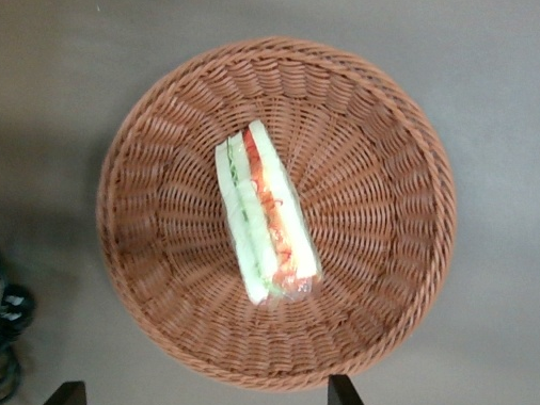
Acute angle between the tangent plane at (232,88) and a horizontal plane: 62°
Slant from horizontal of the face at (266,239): 44°
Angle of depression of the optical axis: 81°
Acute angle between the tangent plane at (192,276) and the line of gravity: 84°
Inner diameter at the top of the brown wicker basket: 0.274 m
